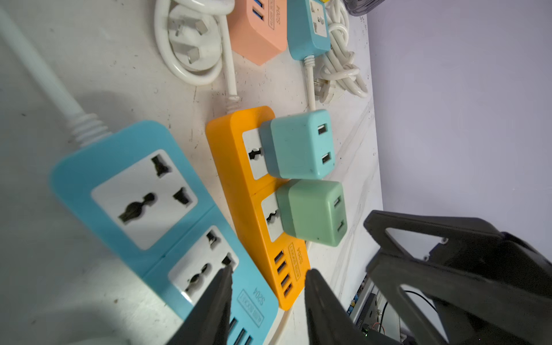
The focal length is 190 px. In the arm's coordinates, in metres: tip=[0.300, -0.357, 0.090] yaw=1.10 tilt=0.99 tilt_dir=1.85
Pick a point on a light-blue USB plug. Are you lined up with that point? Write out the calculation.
Light-blue USB plug: at (301, 145)
Going straight down, the gripper lands at: (224, 261)
Gap right in the image: about 0.028 m
Gap up in the image: about 0.068 m
Image right, in the arm's axes = (cos(yaw), sin(yaw)) = (cos(1.10), sin(1.10)) = (0.454, 0.891)
Image up, in the arm's axes = (-sin(yaw), cos(yaw)) = (-0.891, 0.454)
Move = gap right * image right + gap up * image up = 0.028 * (0.454, 0.891) + 0.068 * (-0.891, 0.454) = (-0.048, 0.056) m
New position = tip + move = (0.300, -0.357) + (-0.048, 0.056) = (0.252, -0.301) m
Length of the move = sqrt((-0.048)^2 + 0.056^2) = 0.074 m
Lined up (within 0.02 m)? 0.074 >= 0.02, so no
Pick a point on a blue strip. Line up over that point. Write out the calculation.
Blue strip: at (134, 197)
Going straight down, the gripper lands at: (224, 261)
Gap right in the image: about -0.050 m
Gap up in the image: about 0.037 m
Image right, in the arm's axes = (cos(yaw), sin(yaw)) = (cos(1.10), sin(1.10)) = (0.454, 0.891)
Image up, in the arm's axes = (-sin(yaw), cos(yaw)) = (-0.891, 0.454)
Move = gap right * image right + gap up * image up = -0.050 * (0.454, 0.891) + 0.037 * (-0.891, 0.454) = (-0.056, -0.028) m
New position = tip + move = (0.300, -0.357) + (-0.056, -0.028) = (0.244, -0.385) m
Length of the move = sqrt((-0.056)^2 + (-0.028)^2) = 0.063 m
Already lined up (within 0.02 m)? 0.063 >= 0.02, so no
